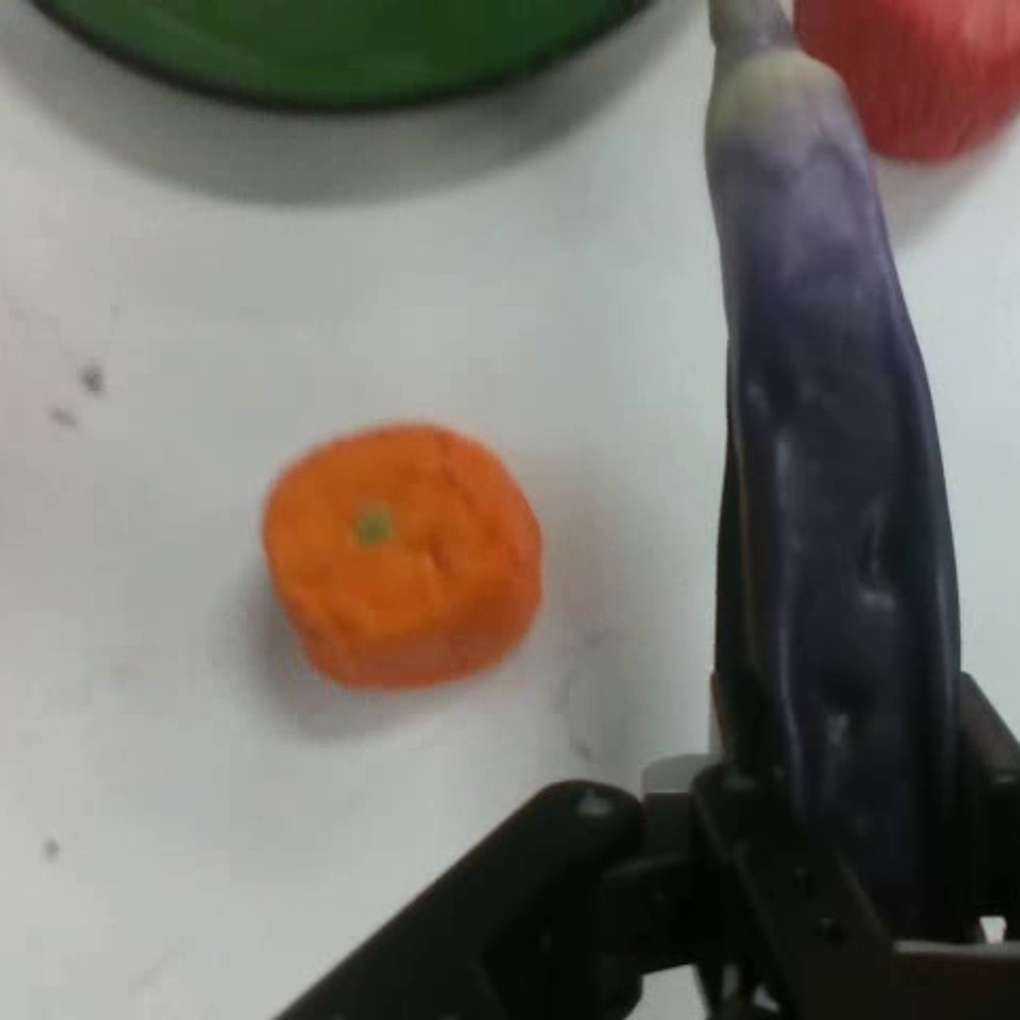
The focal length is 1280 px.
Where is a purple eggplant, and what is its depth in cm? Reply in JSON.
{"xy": [838, 521], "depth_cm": 15.8}
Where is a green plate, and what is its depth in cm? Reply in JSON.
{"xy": [313, 54], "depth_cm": 32.2}
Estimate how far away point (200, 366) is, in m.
0.322
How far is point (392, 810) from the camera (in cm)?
30.4
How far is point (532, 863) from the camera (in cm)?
12.0
